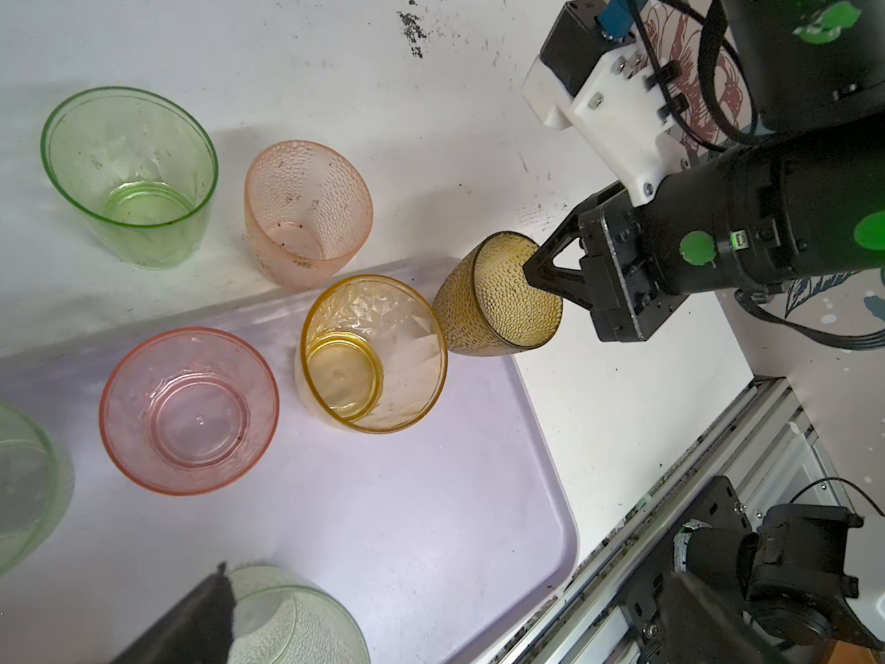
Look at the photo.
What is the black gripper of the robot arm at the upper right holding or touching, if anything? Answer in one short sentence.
It is at the rim of a dark amber cup with a bumpy texture.
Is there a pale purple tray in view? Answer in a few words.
Yes, there is one.
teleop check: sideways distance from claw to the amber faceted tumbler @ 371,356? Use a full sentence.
I need to move sideways to line up with the amber faceted tumbler @ 371,356, and the move is 5.2 cm to the left.
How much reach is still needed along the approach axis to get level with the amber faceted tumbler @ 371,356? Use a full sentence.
Along the gripper's pointing direction, the amber faceted tumbler @ 371,356 lies ahead of the fingertips by 22.9 cm.
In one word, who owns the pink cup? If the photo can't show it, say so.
Unknown
